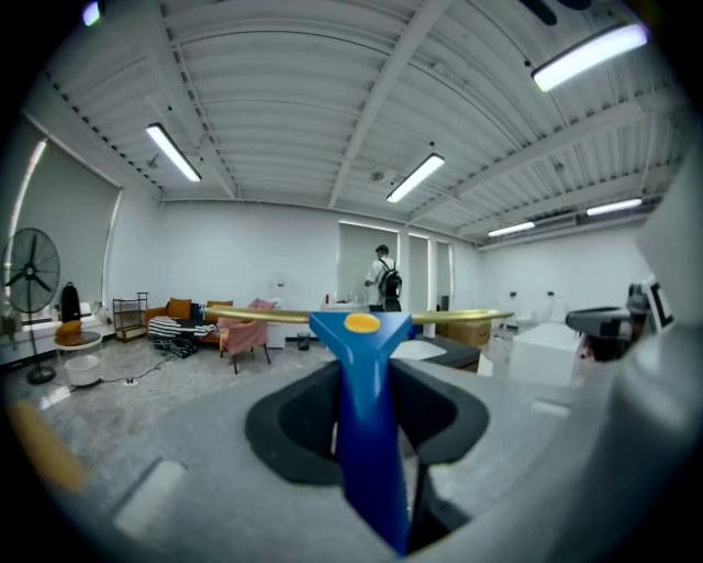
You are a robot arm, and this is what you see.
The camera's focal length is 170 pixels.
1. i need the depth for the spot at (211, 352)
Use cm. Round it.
roughly 169 centimeters
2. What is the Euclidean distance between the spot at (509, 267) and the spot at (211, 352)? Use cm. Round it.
roughly 655 centimeters
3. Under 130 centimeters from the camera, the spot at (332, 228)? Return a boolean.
false
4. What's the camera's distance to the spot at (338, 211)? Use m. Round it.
roughly 3.04 meters
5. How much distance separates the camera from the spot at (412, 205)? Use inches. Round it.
roughly 115 inches
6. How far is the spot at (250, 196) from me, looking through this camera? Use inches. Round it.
roughly 91 inches
